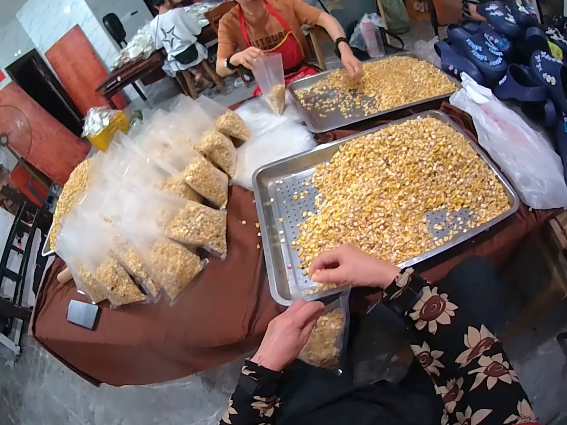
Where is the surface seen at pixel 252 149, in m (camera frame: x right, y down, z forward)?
(-0.096, -0.200, 0.851)

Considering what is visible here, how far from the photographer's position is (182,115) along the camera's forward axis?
0.760 m

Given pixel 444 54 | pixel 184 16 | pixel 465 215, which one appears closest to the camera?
pixel 465 215

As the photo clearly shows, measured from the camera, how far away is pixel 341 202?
61.1cm

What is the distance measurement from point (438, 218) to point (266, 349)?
45.2cm

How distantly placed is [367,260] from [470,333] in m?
0.198

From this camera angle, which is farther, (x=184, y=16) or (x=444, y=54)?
(x=184, y=16)

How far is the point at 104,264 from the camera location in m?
0.582

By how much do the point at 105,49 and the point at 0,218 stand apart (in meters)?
3.685

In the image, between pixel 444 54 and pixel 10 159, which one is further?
pixel 10 159

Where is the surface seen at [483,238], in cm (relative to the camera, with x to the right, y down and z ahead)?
(43.5, 6.3, 47.2)

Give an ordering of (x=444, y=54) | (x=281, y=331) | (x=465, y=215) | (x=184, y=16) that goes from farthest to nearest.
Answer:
1. (x=184, y=16)
2. (x=444, y=54)
3. (x=465, y=215)
4. (x=281, y=331)

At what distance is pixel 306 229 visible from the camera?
0.617 meters

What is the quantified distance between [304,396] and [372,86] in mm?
967

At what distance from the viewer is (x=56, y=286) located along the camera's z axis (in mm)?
729

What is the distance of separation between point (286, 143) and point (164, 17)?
2511 mm

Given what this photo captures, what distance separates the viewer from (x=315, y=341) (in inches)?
19.74

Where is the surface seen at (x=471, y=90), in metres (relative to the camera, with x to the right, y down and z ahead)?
(0.651, -0.387, 0.693)

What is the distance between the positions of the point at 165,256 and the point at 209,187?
0.723ft

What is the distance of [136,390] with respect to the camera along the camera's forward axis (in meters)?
1.101

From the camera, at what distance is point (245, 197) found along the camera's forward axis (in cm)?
75.1

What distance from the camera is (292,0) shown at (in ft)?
3.009
